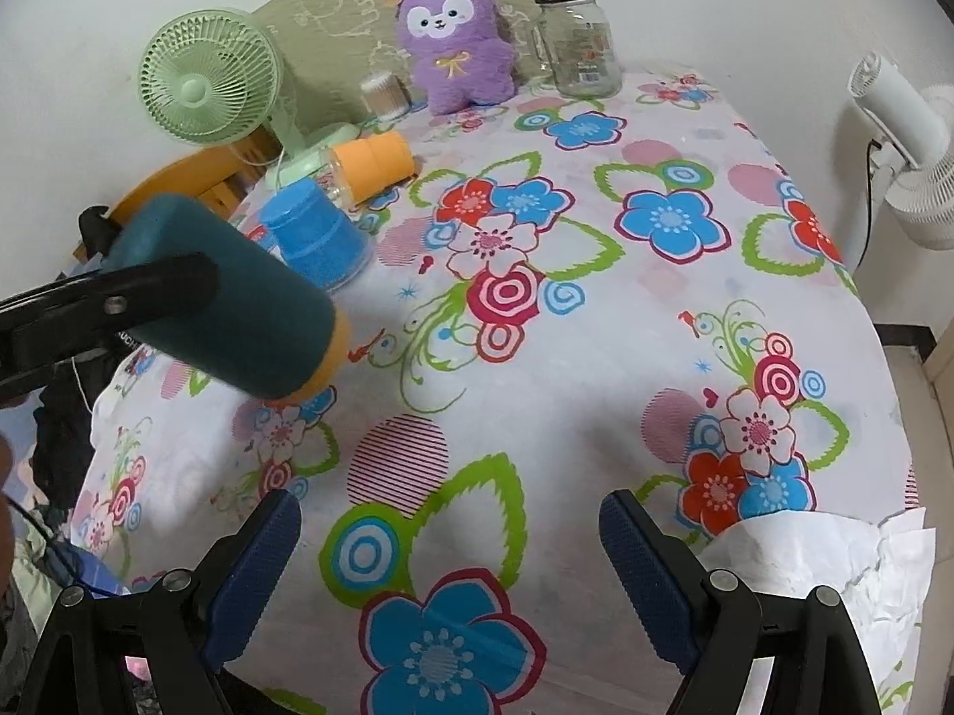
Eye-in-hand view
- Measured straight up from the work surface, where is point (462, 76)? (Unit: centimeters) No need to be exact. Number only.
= 5
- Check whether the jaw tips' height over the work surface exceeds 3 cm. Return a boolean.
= true
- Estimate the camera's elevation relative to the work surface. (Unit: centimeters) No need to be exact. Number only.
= 18
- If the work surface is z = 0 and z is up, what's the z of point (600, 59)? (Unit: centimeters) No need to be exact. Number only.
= 5
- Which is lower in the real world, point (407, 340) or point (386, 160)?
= point (407, 340)
